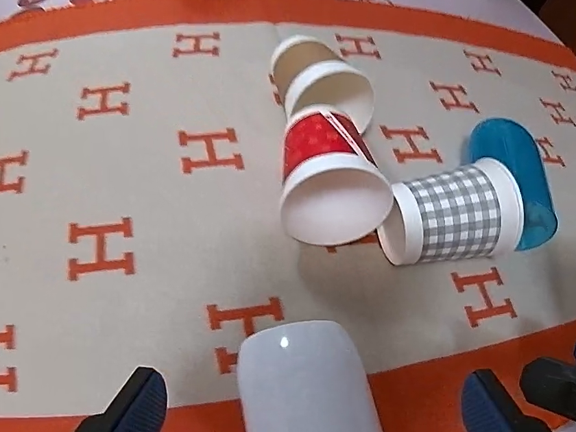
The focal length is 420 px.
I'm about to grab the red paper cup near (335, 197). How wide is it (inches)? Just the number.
2.4
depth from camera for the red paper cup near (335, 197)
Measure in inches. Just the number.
10.1
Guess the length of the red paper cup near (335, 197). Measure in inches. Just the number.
3.5
